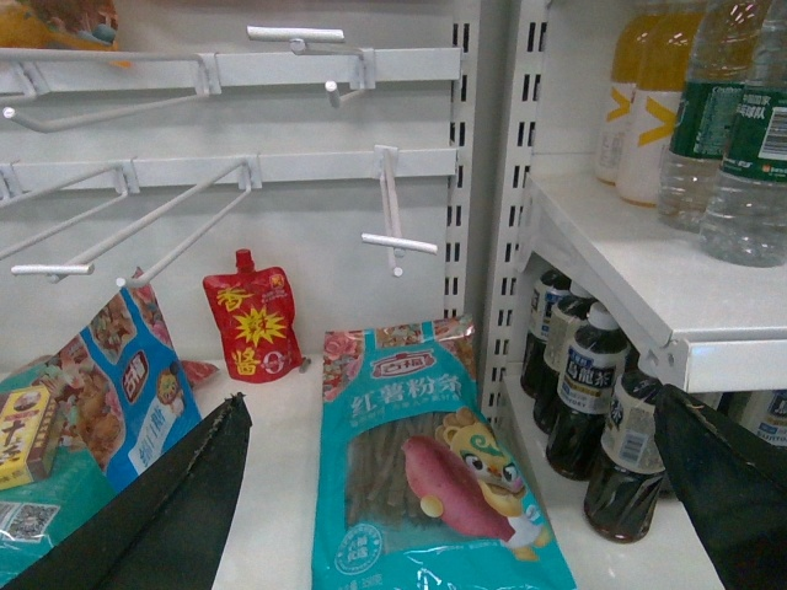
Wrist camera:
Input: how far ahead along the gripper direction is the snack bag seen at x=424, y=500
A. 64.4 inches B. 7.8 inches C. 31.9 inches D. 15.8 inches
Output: B.
